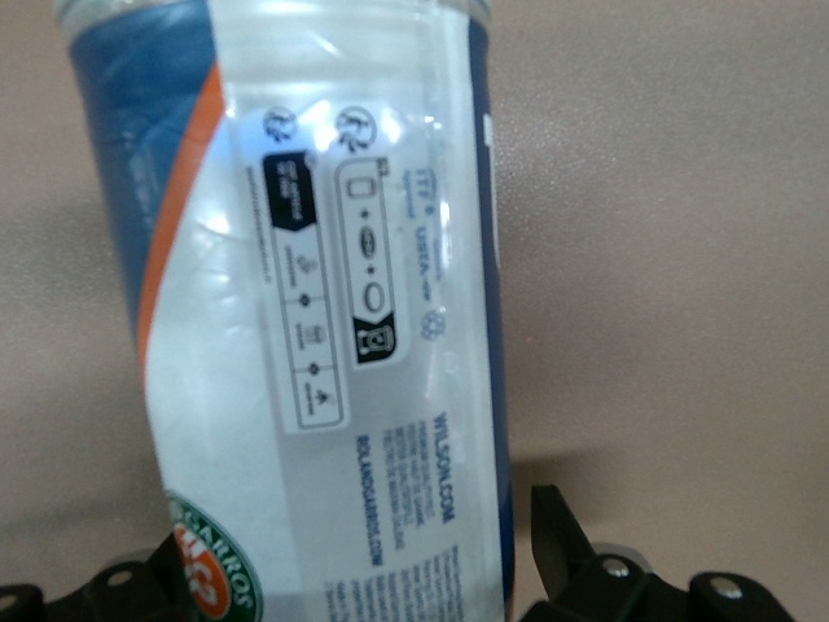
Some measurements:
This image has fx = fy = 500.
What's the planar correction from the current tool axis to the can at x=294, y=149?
Left: 0.009 m / up: 0.094 m.

